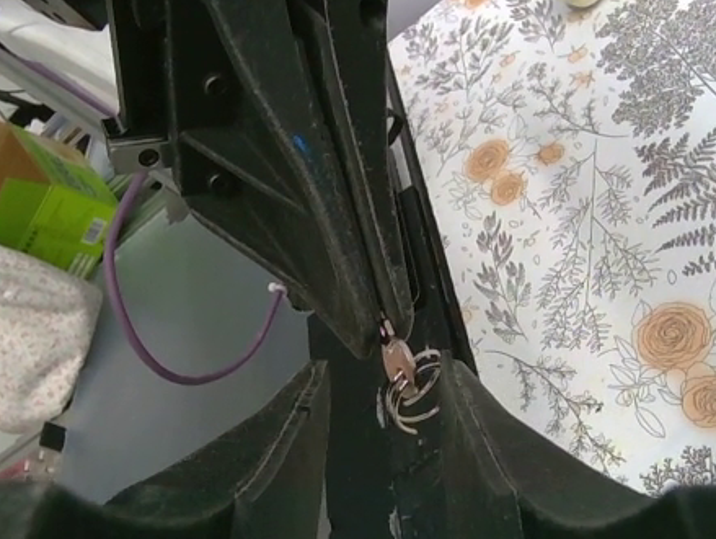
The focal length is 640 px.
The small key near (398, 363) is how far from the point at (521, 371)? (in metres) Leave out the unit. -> 0.246
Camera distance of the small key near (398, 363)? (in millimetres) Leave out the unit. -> 154
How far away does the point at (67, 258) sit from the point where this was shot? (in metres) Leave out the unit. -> 0.888
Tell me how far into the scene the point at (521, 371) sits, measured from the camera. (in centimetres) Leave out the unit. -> 38.0
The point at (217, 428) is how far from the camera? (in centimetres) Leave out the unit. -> 55.6
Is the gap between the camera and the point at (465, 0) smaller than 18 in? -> no
